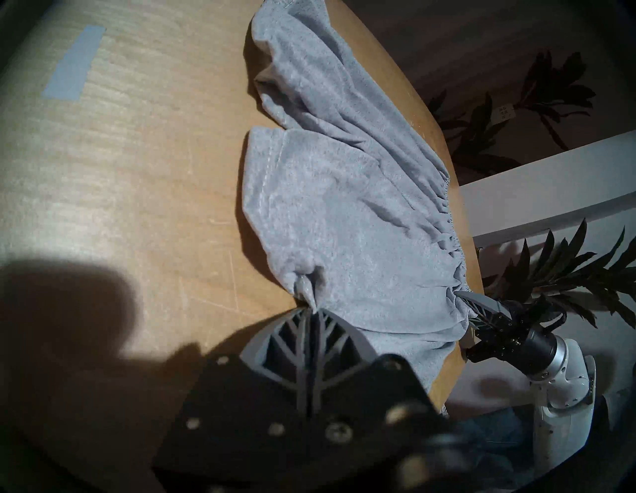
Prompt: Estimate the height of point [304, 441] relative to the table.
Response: 4.6 cm

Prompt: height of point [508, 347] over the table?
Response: 5.3 cm

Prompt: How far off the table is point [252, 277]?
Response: 0.0 cm

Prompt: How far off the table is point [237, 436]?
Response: 3.4 cm

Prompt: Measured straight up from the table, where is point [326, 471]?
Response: 5.3 cm

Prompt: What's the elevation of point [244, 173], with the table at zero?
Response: 0.0 cm

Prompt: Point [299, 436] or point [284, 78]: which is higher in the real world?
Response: point [299, 436]

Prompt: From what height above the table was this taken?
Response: 8.8 cm

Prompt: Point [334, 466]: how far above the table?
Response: 5.4 cm

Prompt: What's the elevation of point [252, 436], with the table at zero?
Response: 3.7 cm

